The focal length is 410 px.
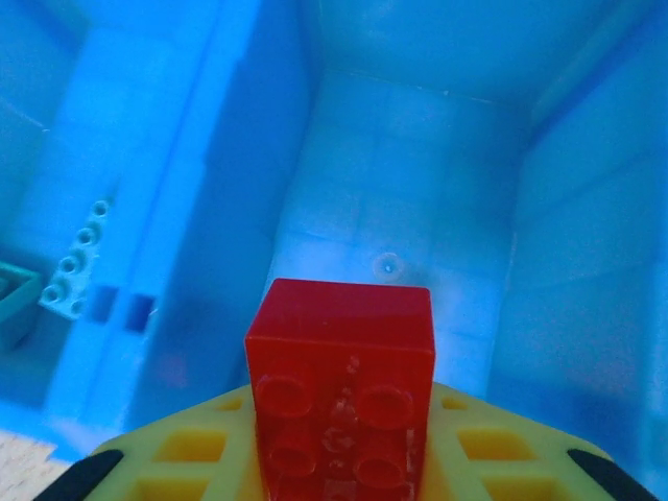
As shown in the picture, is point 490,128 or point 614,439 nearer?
point 614,439

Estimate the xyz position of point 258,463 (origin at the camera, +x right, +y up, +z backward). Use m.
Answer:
(-0.013, -0.034, -0.066)

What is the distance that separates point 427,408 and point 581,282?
0.357 ft

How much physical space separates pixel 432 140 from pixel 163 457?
21.4 centimetres

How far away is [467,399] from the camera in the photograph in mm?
81

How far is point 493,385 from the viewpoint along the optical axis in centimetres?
20.1

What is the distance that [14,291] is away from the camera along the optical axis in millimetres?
208

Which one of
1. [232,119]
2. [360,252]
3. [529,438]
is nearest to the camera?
[529,438]

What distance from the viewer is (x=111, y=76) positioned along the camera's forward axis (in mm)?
247

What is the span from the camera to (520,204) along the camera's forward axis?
0.223 m

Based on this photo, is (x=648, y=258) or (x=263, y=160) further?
(x=263, y=160)

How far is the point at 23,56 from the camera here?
0.716ft

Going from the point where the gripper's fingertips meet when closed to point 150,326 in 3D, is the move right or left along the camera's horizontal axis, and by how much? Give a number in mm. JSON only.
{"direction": "left", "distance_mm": 52}

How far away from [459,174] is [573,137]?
63mm

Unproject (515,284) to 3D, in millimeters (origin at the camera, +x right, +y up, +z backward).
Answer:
(91, -15, -207)

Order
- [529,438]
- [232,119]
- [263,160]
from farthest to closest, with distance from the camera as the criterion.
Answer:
[263,160], [232,119], [529,438]

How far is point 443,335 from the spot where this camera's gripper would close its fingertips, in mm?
133

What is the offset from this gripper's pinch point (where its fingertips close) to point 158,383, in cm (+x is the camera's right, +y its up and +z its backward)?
(-5.4, -0.4, -2.8)

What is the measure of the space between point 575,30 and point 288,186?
0.152m

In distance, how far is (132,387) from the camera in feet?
0.356

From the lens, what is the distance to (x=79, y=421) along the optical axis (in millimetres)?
107

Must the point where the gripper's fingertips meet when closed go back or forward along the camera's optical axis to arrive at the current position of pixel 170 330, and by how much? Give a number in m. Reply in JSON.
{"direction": "forward", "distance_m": 0.029}

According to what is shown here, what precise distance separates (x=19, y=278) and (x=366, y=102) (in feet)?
0.703

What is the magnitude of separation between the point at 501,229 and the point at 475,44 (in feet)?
0.312

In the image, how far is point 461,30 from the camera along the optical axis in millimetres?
192

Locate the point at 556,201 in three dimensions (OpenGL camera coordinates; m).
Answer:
(0.099, 0.023, -0.181)

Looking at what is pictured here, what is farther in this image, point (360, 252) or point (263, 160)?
point (360, 252)
